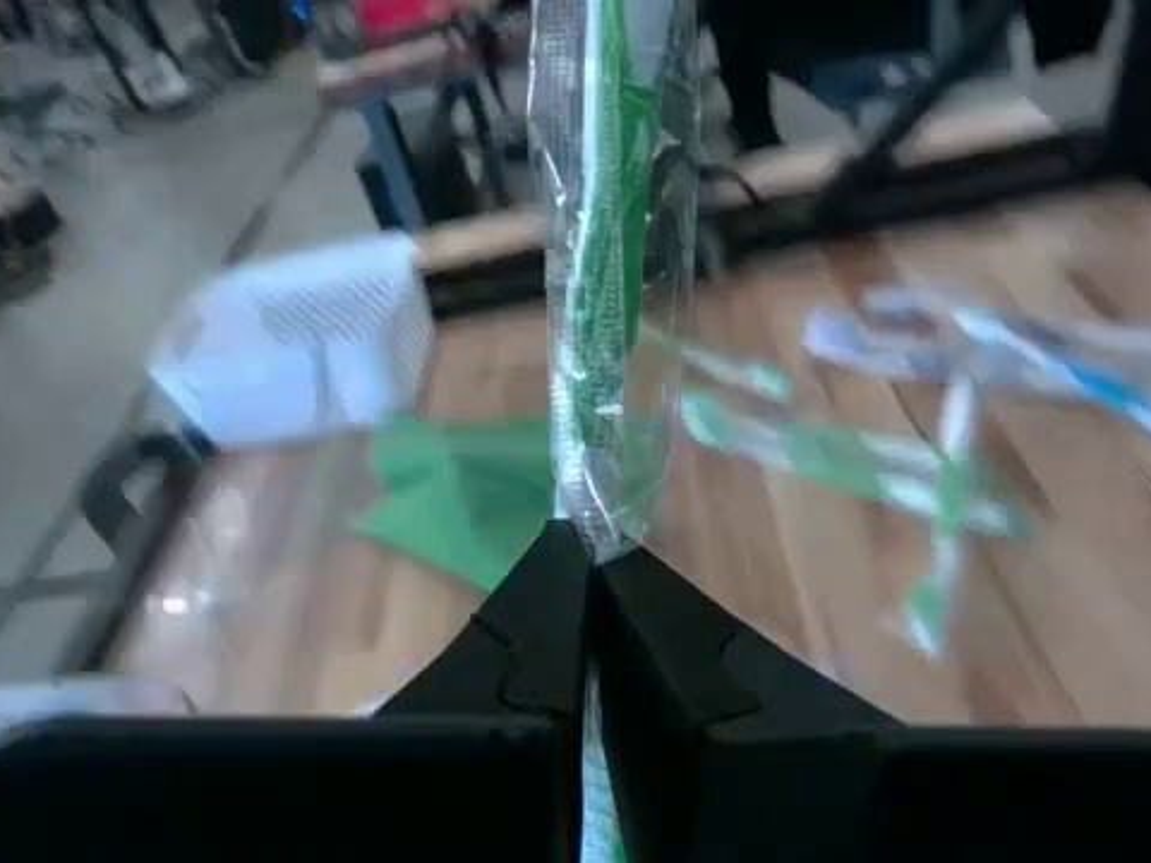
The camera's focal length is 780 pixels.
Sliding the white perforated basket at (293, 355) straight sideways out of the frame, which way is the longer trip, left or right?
right
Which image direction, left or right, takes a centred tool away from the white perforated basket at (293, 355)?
right
